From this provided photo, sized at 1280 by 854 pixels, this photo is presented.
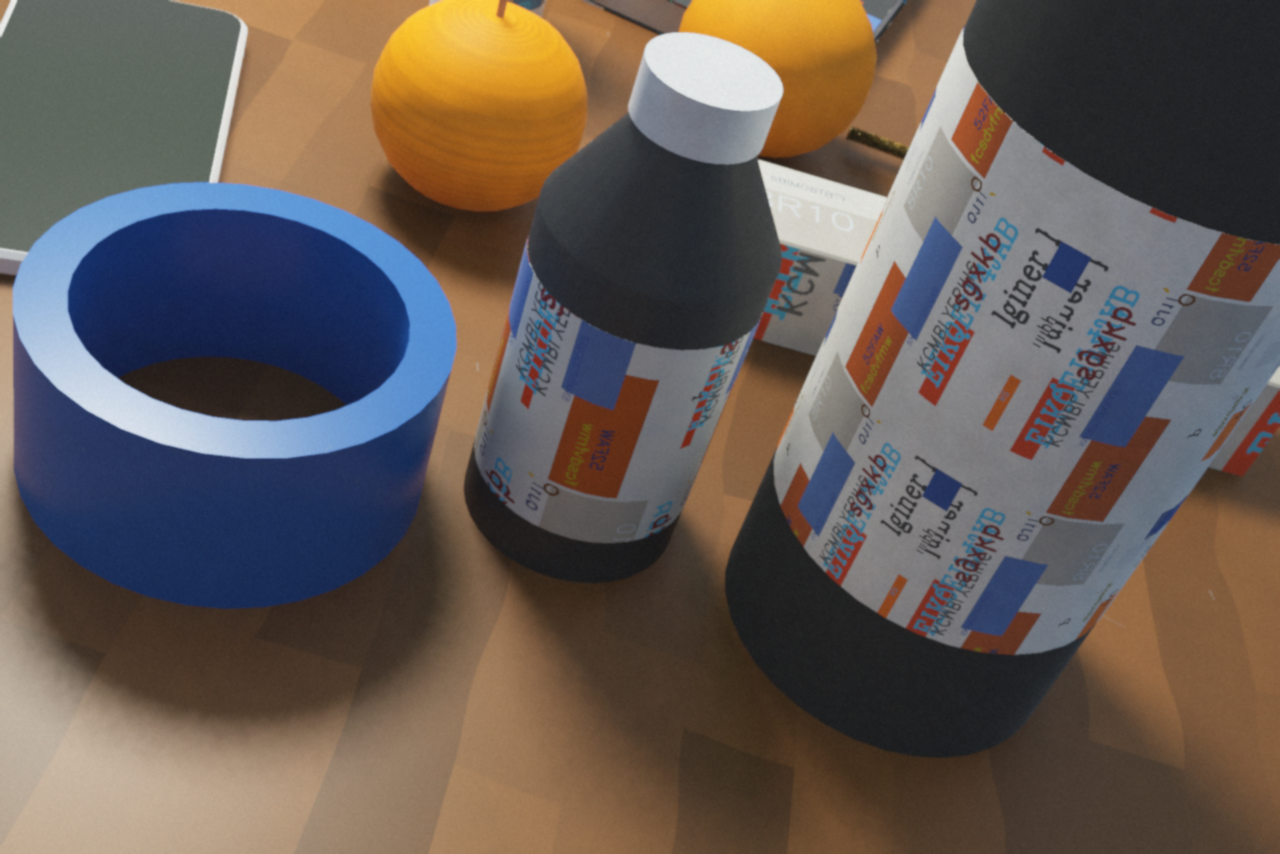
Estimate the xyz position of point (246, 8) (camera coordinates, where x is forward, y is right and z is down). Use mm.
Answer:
(538, -141, -149)

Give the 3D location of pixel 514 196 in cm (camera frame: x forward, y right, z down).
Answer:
(46.1, -3.8, -7.1)

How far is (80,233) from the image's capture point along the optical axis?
348mm

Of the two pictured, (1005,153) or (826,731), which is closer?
(1005,153)

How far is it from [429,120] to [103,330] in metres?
0.121

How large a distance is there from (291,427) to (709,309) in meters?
0.092

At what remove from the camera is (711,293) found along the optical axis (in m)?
0.320

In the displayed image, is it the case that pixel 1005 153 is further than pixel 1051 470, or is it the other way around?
pixel 1051 470

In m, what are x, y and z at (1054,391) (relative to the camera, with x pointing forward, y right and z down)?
(0.290, 0.080, -0.007)

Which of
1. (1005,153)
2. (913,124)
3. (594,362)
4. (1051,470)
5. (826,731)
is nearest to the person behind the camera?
(1005,153)

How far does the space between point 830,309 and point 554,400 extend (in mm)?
145

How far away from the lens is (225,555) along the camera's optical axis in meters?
0.329

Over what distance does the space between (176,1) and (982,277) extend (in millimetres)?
338

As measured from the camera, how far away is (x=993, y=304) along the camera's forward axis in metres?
0.288

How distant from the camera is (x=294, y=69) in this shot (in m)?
0.516

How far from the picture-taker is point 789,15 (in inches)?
20.06

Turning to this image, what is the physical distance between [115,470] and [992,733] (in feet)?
0.694

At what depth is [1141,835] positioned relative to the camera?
1.193 feet

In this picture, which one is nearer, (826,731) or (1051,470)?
(1051,470)

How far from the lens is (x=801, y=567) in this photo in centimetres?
34.9

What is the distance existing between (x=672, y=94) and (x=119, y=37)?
0.853ft

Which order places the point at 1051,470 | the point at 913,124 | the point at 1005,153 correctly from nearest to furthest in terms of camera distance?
the point at 1005,153 < the point at 1051,470 < the point at 913,124

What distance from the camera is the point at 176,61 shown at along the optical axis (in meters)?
0.485
